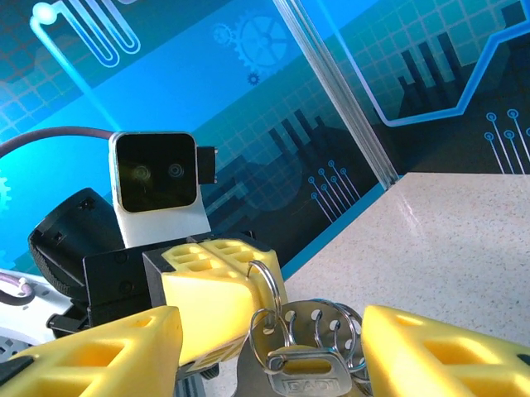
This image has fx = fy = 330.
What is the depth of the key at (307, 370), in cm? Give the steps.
Actual size ≈ 2.1 cm
Edges: (280, 370), (348, 370)
Size in pixels = 348 − 280 = 68 px
Depth = focal length × actual size / size in pixels = 330 × 2.1 / 68 = 10.2 cm
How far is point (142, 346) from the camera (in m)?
0.07
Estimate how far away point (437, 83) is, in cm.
62.3
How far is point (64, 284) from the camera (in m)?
0.23
